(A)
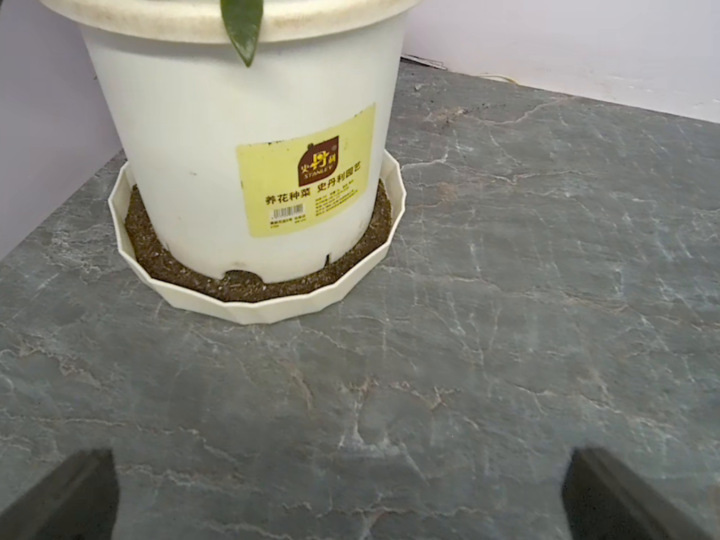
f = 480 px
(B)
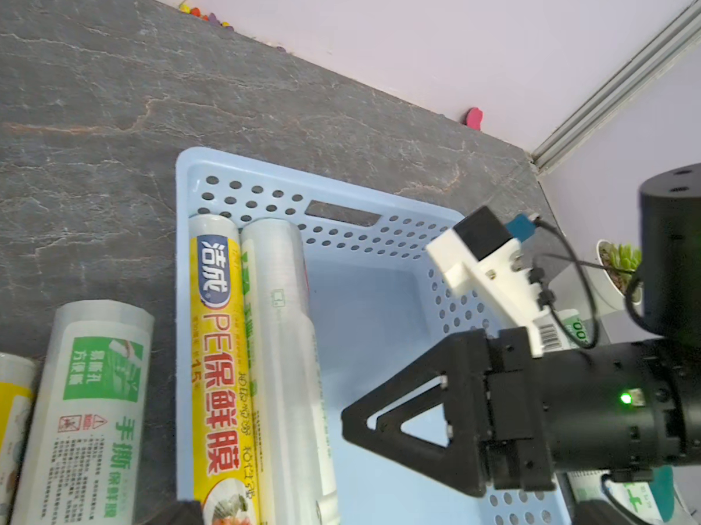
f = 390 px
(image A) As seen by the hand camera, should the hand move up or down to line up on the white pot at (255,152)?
Up.
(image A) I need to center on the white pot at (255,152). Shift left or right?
Left.
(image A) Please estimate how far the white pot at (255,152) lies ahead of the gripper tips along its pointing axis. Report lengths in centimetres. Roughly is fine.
11 cm.
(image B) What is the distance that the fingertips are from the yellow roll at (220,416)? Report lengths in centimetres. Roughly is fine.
16 cm.
